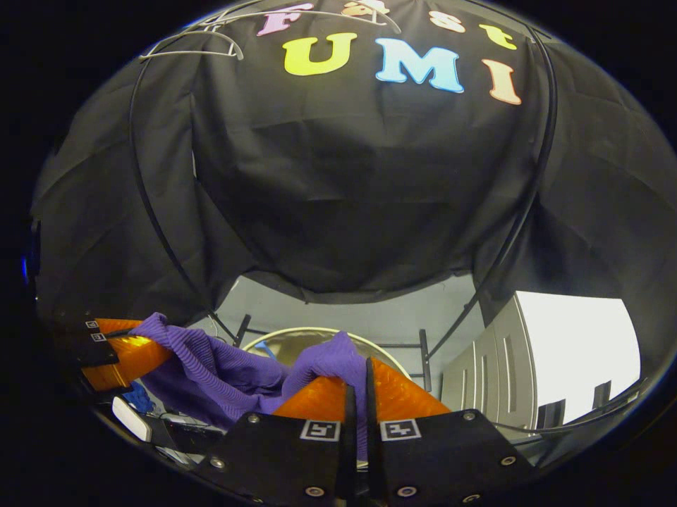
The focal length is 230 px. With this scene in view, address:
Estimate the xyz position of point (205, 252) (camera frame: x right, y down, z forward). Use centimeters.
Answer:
(-67.1, -1.0, 100.0)

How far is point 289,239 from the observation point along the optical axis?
1069mm

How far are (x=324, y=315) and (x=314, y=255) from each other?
0.343 m

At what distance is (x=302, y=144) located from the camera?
0.782m

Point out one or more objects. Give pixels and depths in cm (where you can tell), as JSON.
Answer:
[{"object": "white cabinet", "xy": [563, 352]}, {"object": "hamper", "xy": [292, 337], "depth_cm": 52.7}, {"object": "garment", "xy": [225, 369], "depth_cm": 14.5}]

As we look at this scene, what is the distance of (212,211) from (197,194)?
0.437 ft

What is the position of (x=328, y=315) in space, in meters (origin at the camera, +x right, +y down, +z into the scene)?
(-0.056, 0.356, 1.106)

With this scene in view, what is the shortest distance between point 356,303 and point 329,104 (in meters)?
1.050

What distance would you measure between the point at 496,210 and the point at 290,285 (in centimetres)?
118.5

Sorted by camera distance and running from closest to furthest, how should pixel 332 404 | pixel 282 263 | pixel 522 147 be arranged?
pixel 332 404, pixel 522 147, pixel 282 263

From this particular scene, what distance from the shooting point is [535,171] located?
66.5cm

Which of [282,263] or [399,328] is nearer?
[399,328]

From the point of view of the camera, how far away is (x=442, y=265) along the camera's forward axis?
3.785 ft

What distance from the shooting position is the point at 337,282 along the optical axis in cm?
116.4

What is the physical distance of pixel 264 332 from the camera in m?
1.007

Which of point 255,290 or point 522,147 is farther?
point 255,290

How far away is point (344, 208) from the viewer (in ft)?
3.025

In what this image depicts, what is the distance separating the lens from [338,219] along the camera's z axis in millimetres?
957
